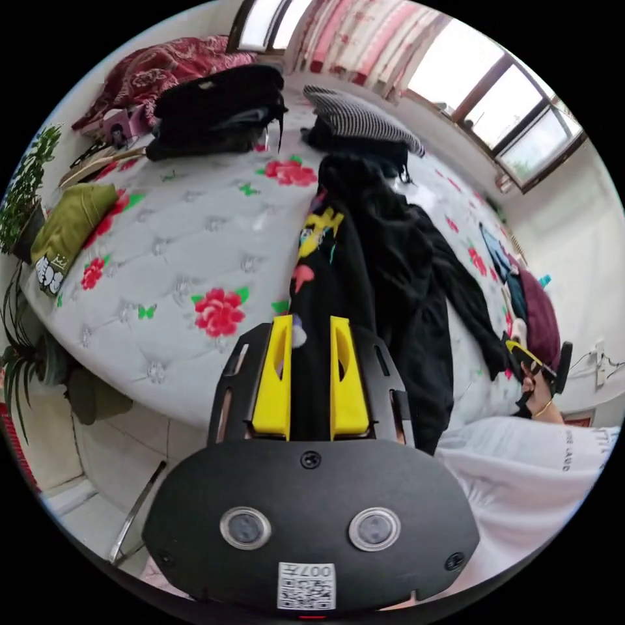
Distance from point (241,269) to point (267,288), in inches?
2.2 in
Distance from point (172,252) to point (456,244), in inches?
31.8 in
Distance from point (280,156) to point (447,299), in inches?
23.6 in
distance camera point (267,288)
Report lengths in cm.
28.0 cm
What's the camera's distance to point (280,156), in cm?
40.0 cm
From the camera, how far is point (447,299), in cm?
37.9 cm
